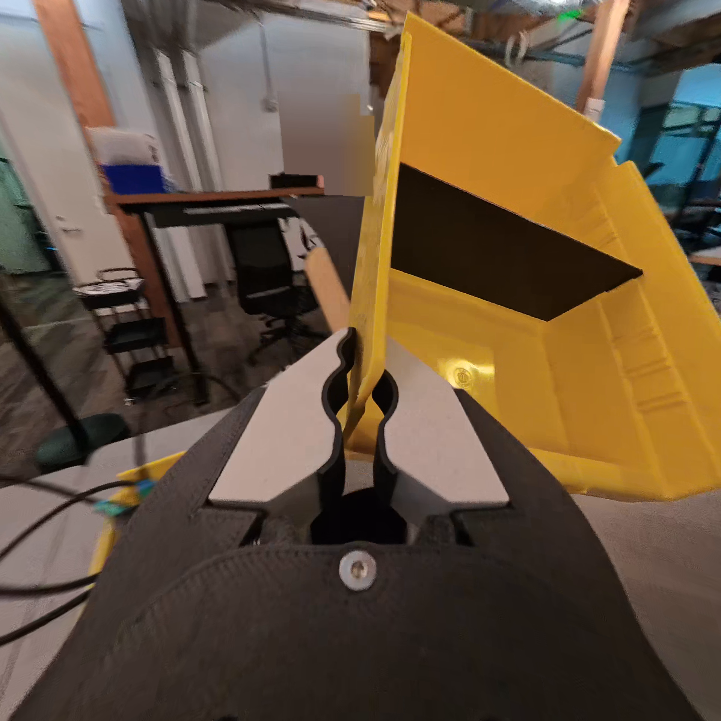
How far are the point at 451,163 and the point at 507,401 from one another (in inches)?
8.64

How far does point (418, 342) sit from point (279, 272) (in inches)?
91.11

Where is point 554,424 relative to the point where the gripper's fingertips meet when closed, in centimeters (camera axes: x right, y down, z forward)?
(14.9, 6.5, 8.0)

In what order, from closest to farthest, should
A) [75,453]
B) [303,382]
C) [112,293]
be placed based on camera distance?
[303,382], [75,453], [112,293]

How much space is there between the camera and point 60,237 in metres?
2.98

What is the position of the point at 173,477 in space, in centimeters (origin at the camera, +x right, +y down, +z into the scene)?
(-4.2, 2.6, 6.8)

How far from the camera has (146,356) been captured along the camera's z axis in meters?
2.48

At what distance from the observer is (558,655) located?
0.04m

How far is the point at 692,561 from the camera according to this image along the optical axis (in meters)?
0.36

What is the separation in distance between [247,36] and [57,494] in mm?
4849

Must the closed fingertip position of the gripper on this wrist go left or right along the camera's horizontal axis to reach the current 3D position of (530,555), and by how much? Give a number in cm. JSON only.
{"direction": "right", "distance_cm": 3.1}

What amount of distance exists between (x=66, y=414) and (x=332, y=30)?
4948 mm

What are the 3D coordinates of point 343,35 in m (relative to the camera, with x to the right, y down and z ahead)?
(-0.208, -4.036, 3.756)

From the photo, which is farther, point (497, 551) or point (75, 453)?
point (75, 453)

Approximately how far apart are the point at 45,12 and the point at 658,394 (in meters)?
2.98

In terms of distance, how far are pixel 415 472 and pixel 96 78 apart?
2.84 metres

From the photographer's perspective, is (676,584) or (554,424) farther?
(676,584)

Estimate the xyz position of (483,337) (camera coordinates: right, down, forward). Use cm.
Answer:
(9.8, -1.8, 24.1)

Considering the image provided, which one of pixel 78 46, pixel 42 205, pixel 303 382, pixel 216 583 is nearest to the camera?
pixel 216 583

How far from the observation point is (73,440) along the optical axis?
1.49m

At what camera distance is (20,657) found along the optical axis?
31.7 cm

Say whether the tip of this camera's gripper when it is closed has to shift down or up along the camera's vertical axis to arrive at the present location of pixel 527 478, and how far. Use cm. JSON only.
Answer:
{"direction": "down", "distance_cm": 4.2}

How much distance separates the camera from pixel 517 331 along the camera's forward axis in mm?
255

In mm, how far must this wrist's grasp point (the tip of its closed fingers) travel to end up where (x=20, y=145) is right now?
4250

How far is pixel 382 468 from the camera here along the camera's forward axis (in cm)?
7.2

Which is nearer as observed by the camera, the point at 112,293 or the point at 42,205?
the point at 112,293

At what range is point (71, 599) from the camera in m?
0.36
